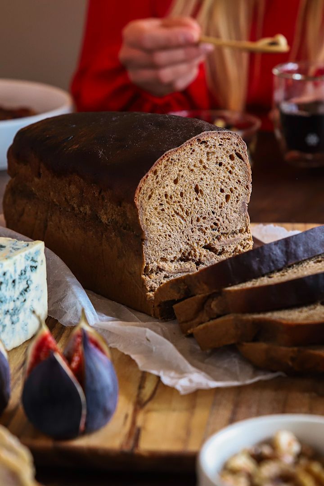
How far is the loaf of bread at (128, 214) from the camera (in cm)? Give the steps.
Endpoints: (3, 210), (248, 210)
Actual size ~ 14.5 cm
Size in pixels = 248 - 3 = 245 px
Focal length ~ 1050 px
Distance = focal length * actual size / size in pixels = 1050 * 14.5 / 245 = 62.1 cm
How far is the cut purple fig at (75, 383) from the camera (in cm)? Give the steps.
Endpoints: (82, 311), (82, 434)
Actual size ~ 5.6 cm
Size in pixels = 434 - 311 = 123 px
Distance = focal length * actual size / size in pixels = 1050 * 5.6 / 123 = 47.8 cm
